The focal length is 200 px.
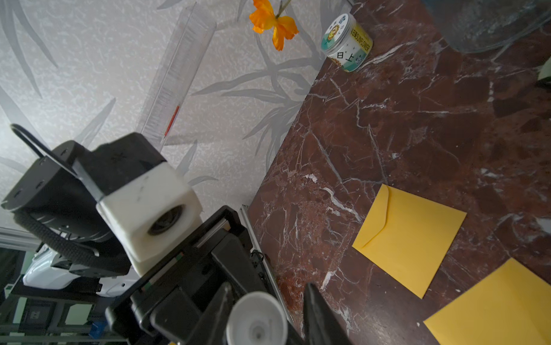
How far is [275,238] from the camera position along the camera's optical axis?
53.0cm

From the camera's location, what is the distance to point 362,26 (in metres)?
0.536

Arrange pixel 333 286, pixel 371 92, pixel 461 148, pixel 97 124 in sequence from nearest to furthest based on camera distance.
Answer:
pixel 461 148 → pixel 333 286 → pixel 371 92 → pixel 97 124

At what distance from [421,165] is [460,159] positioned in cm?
4.2

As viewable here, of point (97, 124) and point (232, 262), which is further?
point (97, 124)

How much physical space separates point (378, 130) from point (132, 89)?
0.610 metres

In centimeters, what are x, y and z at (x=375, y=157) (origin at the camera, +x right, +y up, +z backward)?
(17.8, 2.4, -37.2)

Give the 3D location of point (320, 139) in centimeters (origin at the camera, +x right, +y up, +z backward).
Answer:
(11.1, 7.6, -51.7)

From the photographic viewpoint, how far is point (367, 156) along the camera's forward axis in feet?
1.268

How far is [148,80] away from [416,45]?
62.0cm

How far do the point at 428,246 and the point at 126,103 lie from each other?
27.98 inches

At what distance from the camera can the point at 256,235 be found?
2.013 ft

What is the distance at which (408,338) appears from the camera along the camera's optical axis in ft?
0.815

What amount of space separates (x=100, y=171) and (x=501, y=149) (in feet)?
1.213

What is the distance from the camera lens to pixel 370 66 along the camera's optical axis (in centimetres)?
46.0

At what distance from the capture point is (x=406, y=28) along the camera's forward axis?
415mm

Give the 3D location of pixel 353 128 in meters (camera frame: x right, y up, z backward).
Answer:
(0.165, 0.086, -0.438)

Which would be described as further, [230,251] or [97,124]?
[97,124]

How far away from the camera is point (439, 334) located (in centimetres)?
22.9

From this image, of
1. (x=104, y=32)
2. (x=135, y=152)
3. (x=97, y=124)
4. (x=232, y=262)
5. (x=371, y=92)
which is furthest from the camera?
(x=97, y=124)

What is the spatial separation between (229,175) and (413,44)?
576mm

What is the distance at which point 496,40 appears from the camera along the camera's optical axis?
0.922 ft

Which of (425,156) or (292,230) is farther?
(292,230)
